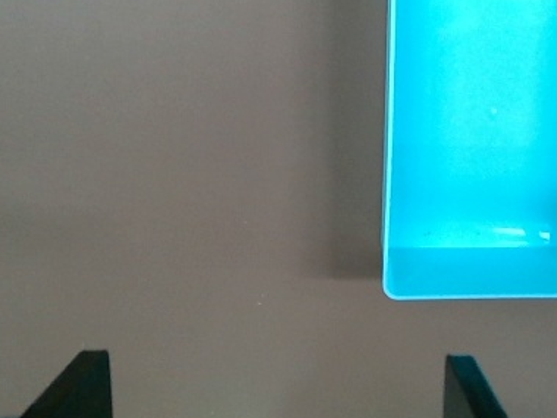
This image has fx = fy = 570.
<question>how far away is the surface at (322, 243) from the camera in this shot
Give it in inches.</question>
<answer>24.8</answer>
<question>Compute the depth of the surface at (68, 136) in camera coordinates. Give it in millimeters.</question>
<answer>611</answer>
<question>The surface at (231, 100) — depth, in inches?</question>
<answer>23.1</answer>
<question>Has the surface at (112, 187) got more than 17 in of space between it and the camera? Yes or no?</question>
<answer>yes</answer>
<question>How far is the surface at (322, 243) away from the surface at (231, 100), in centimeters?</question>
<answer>18.3</answer>
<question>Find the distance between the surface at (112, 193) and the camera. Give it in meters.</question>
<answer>0.627</answer>
